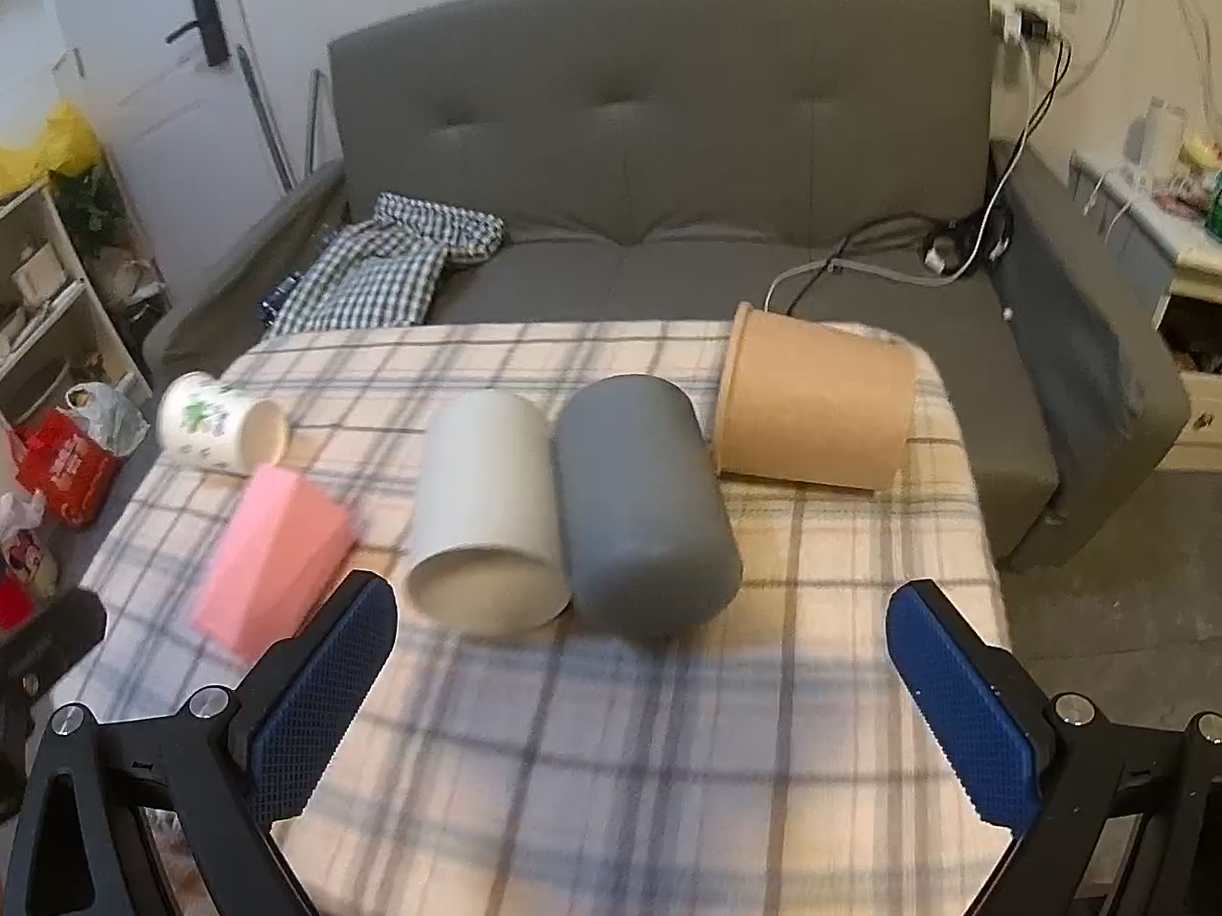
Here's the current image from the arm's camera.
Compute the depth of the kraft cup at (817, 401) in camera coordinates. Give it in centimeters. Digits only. 25.3
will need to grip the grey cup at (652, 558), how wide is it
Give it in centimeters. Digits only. 6.6
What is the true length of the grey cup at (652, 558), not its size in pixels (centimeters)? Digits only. 11.8
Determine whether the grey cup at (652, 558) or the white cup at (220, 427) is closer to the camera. grey cup
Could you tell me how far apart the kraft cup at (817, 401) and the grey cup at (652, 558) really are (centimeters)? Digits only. 10.2
